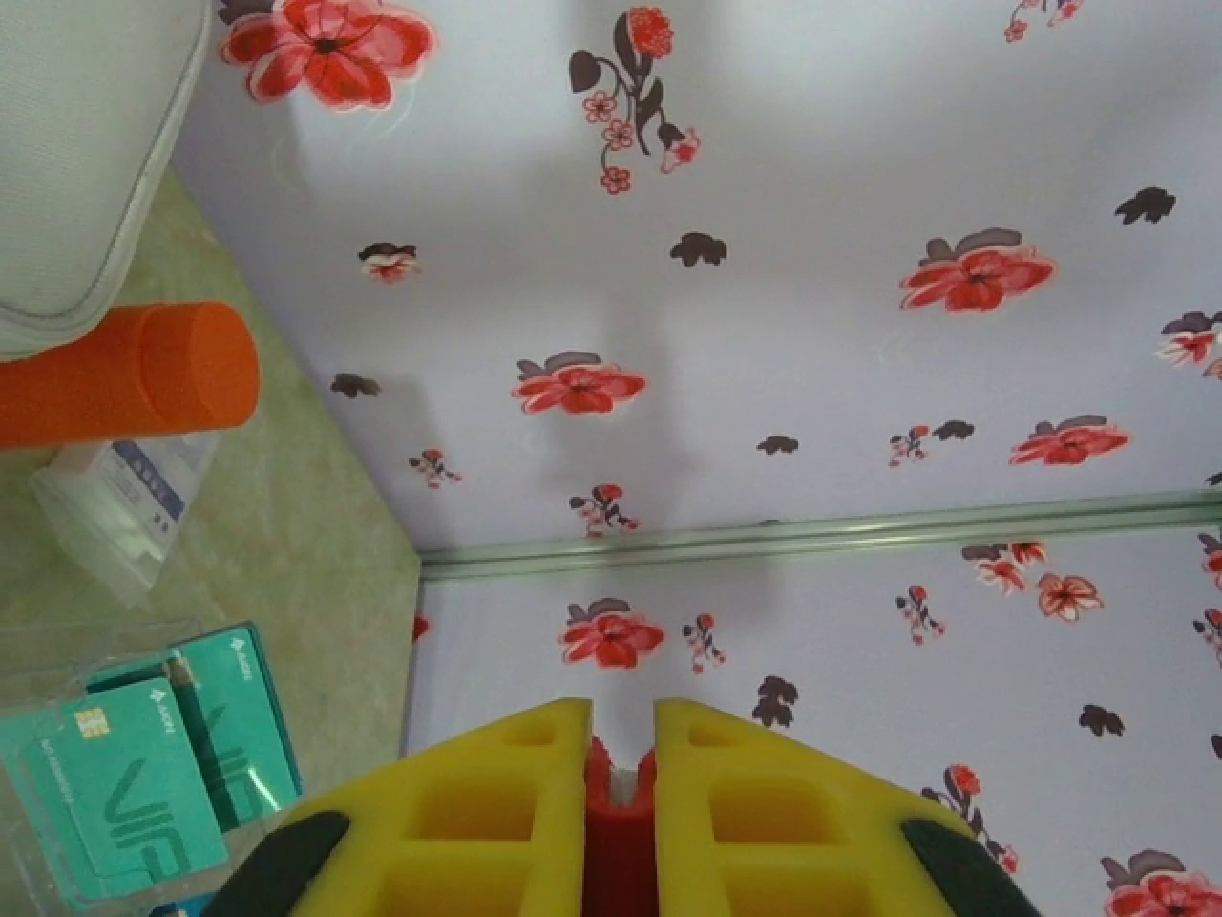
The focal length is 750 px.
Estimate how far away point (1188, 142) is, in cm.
50.7
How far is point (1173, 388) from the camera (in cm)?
72.1
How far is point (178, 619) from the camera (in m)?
0.422
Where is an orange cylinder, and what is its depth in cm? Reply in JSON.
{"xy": [163, 367], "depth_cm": 27.6}
